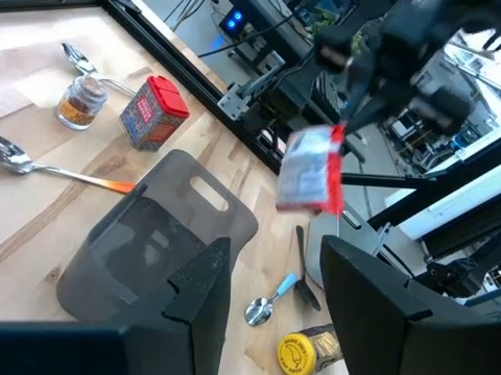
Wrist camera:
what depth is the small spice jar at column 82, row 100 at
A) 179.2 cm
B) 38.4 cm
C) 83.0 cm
B
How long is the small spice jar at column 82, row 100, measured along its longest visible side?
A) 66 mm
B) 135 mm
A
